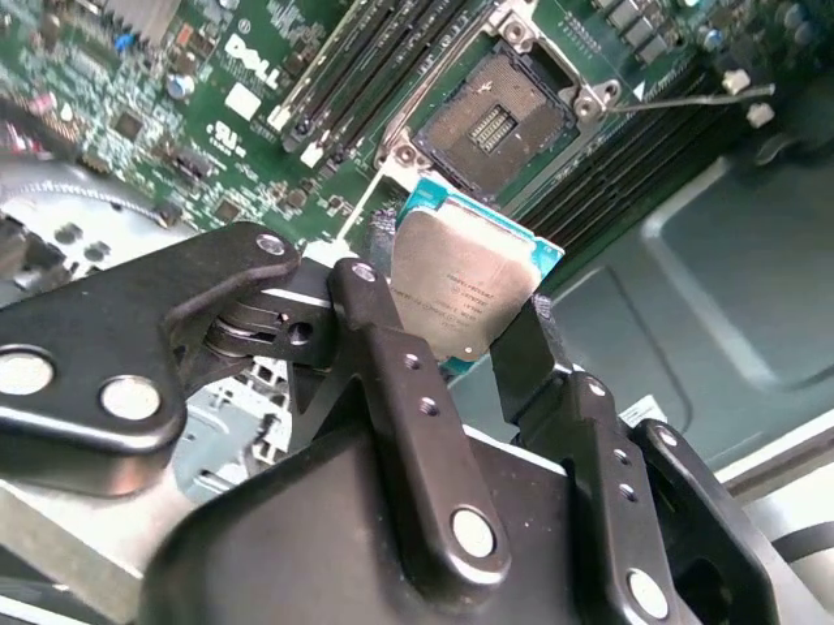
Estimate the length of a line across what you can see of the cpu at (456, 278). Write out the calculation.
Real size ≈ 4.2 cm
Edge pixels: (394, 242), (517, 313)
Size in pixels = √((517 - 394)² + (313 - 242)²) = 142 px
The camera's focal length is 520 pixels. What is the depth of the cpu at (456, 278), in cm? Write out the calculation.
Distance from the camera = focal length · real size / size in pixels = 520 · 4.2 / 142 = 15.4 cm
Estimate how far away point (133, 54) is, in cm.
22.6
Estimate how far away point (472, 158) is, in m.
0.248
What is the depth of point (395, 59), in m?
0.224
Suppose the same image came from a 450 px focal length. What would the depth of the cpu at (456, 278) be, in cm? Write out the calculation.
Distance from the camera = focal length · real size / size in pixels = 450 · 4.2 / 142 = 13.3 cm
